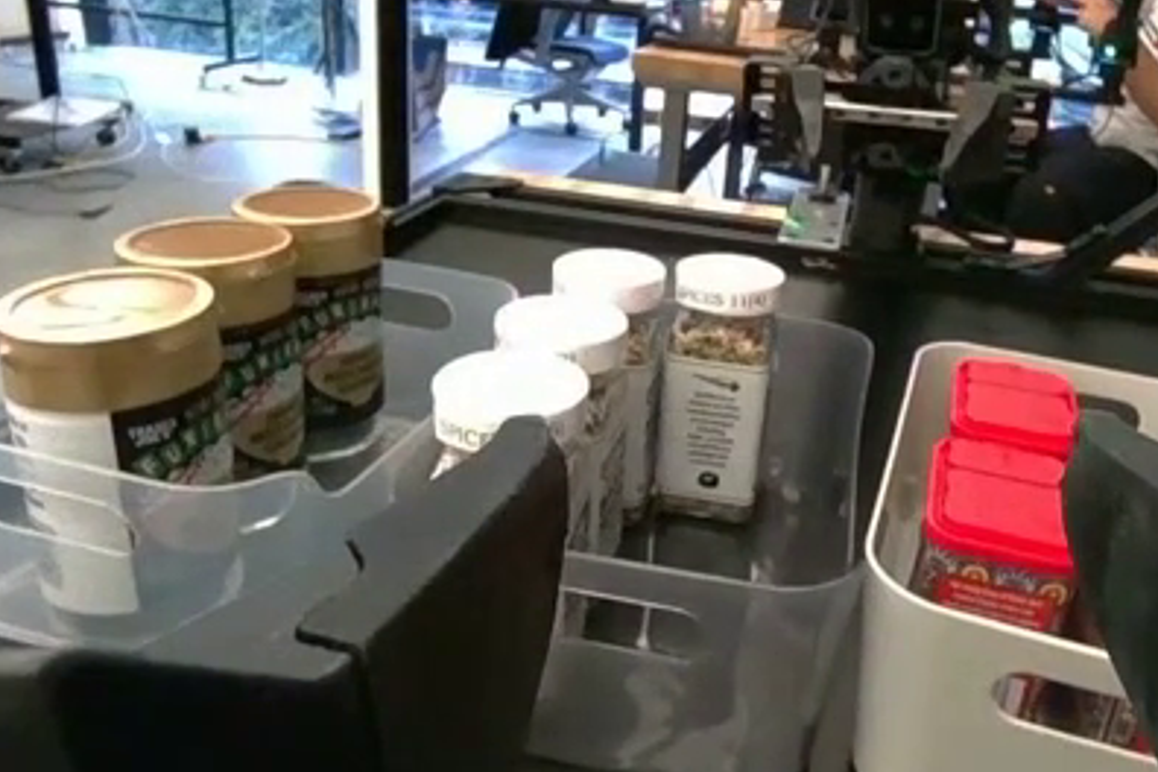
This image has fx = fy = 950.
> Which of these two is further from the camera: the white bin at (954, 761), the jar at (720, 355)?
The jar
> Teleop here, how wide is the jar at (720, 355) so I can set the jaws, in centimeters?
Approximately 4.2 centimeters
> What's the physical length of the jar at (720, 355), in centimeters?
Approximately 11.1 centimeters
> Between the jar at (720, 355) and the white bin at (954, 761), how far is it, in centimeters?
Approximately 17.3 centimeters
